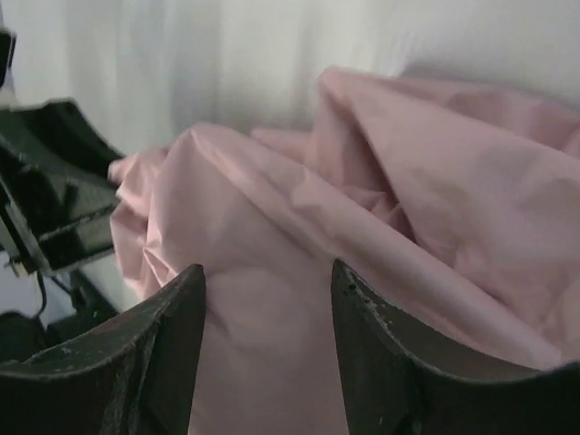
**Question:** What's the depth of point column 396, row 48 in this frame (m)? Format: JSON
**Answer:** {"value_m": 0.191}

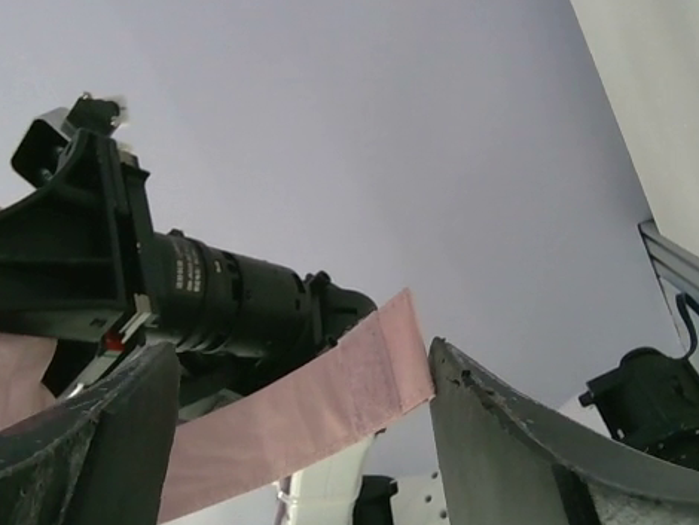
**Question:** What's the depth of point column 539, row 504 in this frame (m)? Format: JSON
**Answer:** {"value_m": 0.079}

